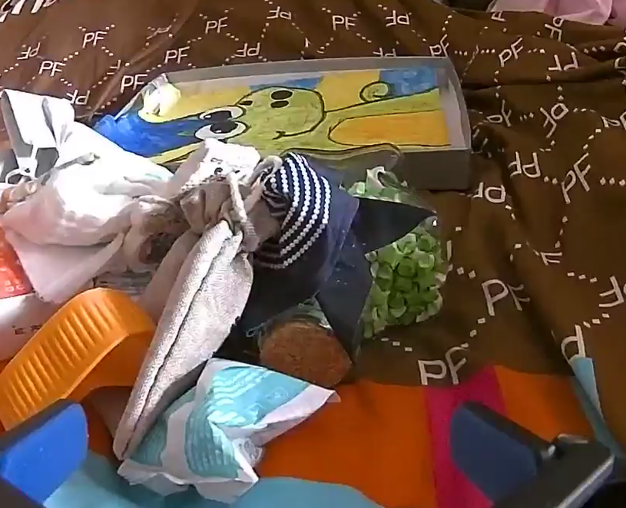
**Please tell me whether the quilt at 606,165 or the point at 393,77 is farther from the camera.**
The point at 393,77.

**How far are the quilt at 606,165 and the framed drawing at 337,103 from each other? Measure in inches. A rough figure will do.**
Close to 13 inches.

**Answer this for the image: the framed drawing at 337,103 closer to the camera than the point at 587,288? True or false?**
false

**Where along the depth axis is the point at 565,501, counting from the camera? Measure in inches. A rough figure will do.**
Somewhere near 3 inches.

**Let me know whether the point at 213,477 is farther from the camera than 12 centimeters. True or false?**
true

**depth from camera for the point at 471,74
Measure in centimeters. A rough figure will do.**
Roughly 56 centimeters.

